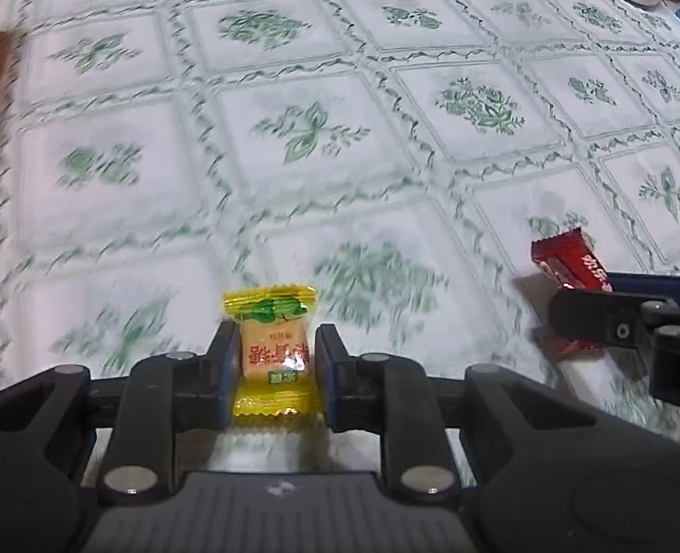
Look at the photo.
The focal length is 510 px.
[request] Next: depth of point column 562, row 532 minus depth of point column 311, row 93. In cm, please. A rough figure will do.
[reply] -19 cm.
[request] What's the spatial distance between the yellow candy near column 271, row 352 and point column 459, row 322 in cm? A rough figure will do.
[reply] 9 cm.
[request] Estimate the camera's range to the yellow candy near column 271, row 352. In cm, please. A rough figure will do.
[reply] 15 cm.
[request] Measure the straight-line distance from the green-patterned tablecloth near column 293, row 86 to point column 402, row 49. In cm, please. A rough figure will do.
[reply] 8 cm.
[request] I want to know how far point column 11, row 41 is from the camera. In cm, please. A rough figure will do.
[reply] 24 cm.
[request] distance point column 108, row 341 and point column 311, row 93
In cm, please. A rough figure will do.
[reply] 16 cm.
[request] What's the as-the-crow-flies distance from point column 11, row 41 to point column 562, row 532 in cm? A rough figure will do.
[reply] 34 cm.
